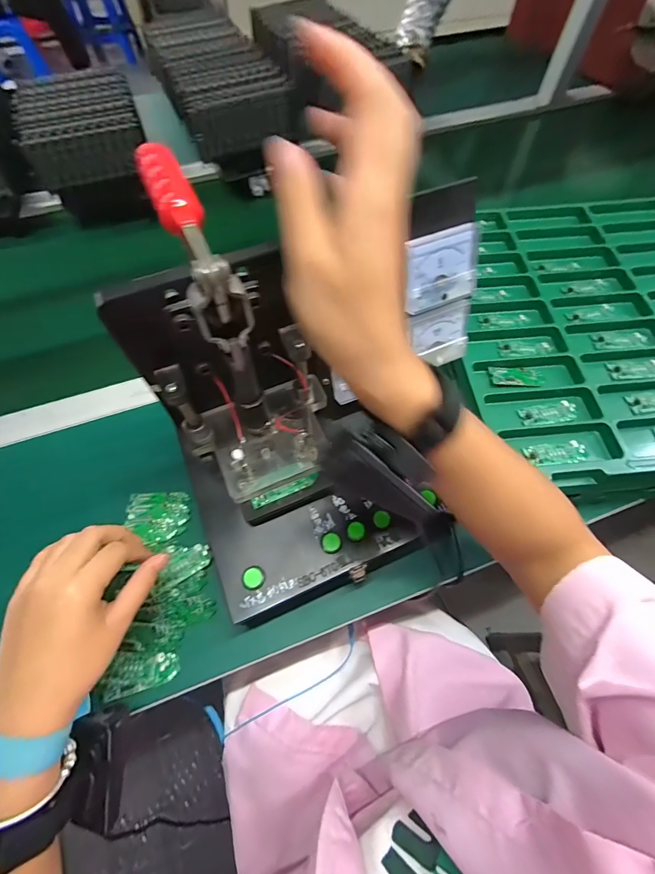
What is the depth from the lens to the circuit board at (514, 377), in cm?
40.2
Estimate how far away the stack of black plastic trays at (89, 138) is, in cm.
64.6
